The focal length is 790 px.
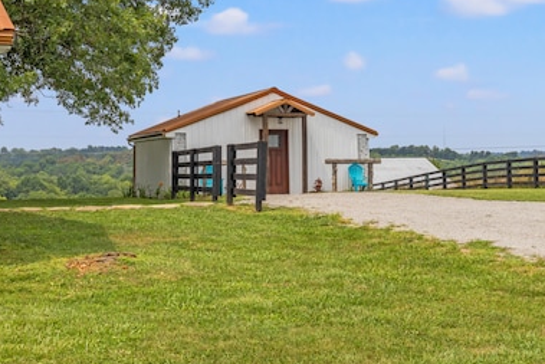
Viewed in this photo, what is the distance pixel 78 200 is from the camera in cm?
2125

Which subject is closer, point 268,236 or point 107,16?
point 268,236

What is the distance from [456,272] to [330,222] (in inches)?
184

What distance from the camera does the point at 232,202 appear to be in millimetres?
17181

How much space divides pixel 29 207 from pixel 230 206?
4669 millimetres

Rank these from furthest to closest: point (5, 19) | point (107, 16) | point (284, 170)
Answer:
point (284, 170)
point (107, 16)
point (5, 19)

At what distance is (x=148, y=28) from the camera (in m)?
20.4

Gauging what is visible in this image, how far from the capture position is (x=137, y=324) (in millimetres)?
6331

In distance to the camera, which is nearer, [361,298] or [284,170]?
[361,298]

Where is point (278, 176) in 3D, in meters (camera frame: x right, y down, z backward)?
(0.19, -0.19, -25.81)

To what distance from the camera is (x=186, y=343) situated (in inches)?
227

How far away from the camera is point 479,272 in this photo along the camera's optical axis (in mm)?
8810

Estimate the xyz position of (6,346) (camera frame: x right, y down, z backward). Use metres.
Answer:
(-1.85, 1.14, -5.66)

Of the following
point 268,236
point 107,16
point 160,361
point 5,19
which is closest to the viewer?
point 160,361

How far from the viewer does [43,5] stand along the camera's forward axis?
54.9 feet

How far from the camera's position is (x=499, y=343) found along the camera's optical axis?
5822mm

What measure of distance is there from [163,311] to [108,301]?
2.51ft

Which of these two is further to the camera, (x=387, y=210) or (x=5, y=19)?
(x=387, y=210)

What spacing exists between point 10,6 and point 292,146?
11.5 meters

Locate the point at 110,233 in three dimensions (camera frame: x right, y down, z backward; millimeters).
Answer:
(-2460, 781, -12191)

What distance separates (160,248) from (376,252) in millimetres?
2865

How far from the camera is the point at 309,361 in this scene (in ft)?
17.4

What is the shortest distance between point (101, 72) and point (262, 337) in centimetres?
1434
